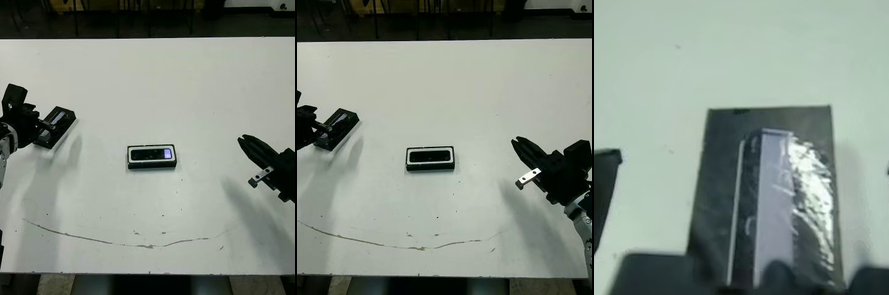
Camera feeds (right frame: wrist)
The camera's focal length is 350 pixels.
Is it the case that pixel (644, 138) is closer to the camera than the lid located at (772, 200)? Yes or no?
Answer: No.
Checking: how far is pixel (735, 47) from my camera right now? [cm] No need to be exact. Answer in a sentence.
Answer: Pixel (735, 47) is at a depth of 22 centimeters.
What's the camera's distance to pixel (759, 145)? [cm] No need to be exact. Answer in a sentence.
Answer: Pixel (759, 145) appears at a camera distance of 14 centimeters.
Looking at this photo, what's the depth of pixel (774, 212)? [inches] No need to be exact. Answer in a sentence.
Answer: Measured from the camera, pixel (774, 212) is 5 inches away.
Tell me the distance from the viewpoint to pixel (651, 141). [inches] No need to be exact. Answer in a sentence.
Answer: From the lens, pixel (651, 141) is about 7 inches away.
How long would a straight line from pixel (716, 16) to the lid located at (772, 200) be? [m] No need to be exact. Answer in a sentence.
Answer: A straight line from pixel (716, 16) to the lid located at (772, 200) would be 0.15 meters long.
